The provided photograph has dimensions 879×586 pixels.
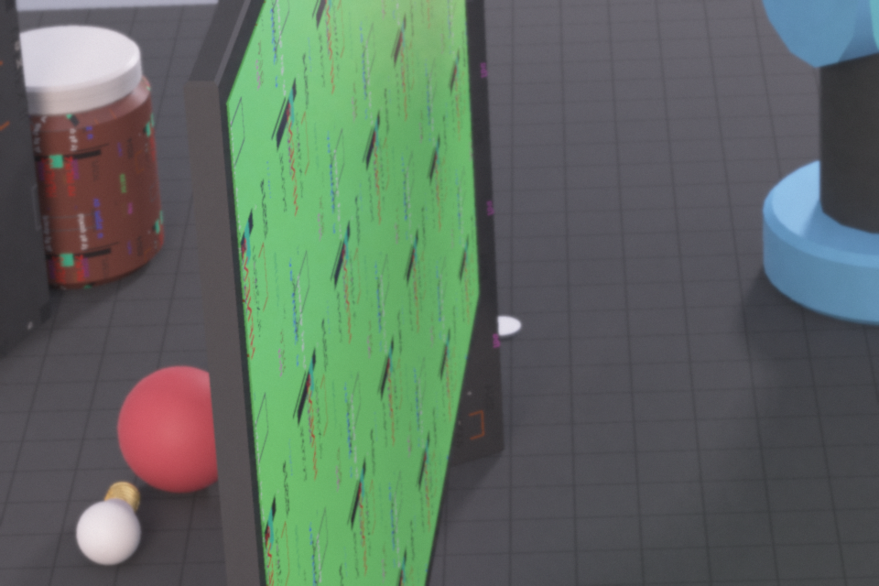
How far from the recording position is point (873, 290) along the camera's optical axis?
5.074 feet

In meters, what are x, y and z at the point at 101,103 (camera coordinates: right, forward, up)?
(-0.157, 1.592, 0.088)

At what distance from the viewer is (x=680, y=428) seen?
4.861 feet

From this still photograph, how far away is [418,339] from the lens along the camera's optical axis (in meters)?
1.178

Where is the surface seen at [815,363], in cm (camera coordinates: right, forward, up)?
(16.7, 152.8, -3.2)

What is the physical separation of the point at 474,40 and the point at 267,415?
55.5 cm

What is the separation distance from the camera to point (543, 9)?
1.915m

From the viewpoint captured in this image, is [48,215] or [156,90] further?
[156,90]

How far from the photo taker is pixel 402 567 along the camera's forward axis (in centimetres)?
112.9

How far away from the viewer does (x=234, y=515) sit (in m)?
0.829

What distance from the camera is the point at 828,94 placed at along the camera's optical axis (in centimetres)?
155.4

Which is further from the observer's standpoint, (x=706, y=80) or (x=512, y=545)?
(x=706, y=80)

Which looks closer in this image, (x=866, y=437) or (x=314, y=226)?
(x=314, y=226)

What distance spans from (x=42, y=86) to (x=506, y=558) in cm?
34.9

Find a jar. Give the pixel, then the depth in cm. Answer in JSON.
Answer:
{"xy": [92, 155], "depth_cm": 159.6}

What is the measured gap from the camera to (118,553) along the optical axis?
1.391 meters

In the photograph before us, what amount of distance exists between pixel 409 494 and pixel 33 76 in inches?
19.97

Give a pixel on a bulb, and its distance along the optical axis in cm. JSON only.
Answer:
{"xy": [111, 526], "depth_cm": 138.8}

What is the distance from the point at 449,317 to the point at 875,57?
0.331 meters
